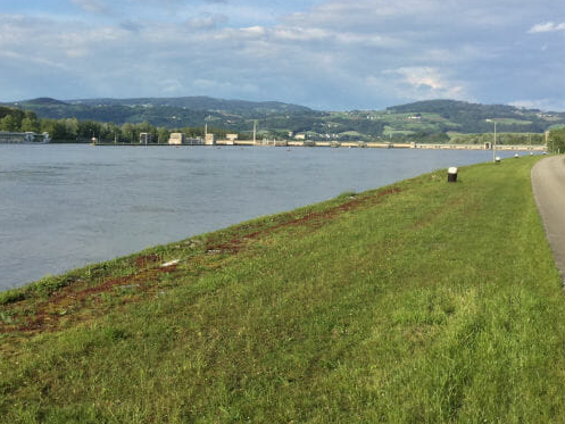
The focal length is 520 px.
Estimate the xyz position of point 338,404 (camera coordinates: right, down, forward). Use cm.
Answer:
(55, 195, 558)

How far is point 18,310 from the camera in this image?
9.11 meters

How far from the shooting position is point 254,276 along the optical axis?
1096cm

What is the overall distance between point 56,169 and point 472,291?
194ft

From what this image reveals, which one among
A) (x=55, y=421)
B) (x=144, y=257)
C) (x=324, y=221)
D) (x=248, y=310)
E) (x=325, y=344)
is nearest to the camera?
(x=55, y=421)

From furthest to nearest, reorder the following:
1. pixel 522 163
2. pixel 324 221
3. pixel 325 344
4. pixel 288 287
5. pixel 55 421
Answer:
pixel 522 163, pixel 324 221, pixel 288 287, pixel 325 344, pixel 55 421

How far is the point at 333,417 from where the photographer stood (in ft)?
17.5

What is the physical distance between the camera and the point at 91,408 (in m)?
5.27

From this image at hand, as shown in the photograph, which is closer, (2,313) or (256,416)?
(256,416)

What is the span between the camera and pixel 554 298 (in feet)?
31.4

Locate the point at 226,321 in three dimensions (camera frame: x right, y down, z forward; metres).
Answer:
(-0.86, 1.65, 8.01)

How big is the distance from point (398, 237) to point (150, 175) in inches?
1674

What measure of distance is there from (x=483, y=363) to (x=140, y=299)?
5776mm

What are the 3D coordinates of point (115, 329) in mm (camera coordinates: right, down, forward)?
(-2460, 1715, 7579)

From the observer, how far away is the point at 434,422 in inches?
211

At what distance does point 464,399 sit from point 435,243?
29.8ft

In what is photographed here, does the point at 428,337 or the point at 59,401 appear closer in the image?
the point at 59,401

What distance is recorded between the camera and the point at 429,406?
18.4ft

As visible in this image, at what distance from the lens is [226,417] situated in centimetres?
517

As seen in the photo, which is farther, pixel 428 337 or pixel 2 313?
pixel 2 313

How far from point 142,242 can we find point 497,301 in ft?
42.3

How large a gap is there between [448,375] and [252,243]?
9.78m

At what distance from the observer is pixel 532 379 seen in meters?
6.35
